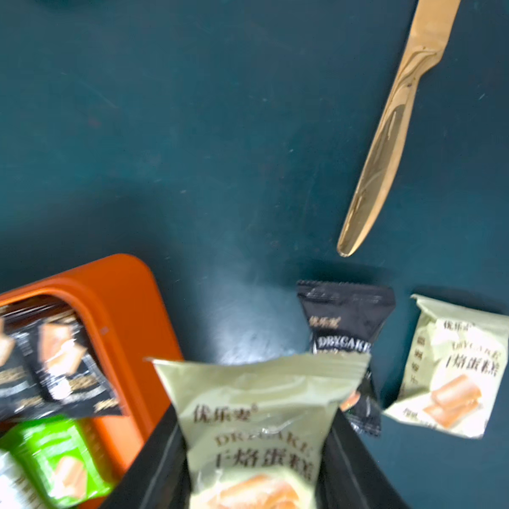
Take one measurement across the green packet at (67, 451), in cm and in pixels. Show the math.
Real size ≈ 5.8 cm
Edge pixels: (33, 485), (91, 429)
Size in pixels = √((91 − 33)² + (485 − 429)²) = 81 px
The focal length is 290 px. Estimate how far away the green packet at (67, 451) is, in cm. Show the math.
Depth = focal length × real size / size in pixels = 290 × 5.8 / 81 = 20.8 cm
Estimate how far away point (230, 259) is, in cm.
18.6
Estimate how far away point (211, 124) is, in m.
0.17
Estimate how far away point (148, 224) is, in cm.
19.0
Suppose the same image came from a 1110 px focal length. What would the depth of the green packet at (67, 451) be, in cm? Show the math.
Depth = focal length × real size / size in pixels = 1110 × 5.8 / 81 = 79.5 cm
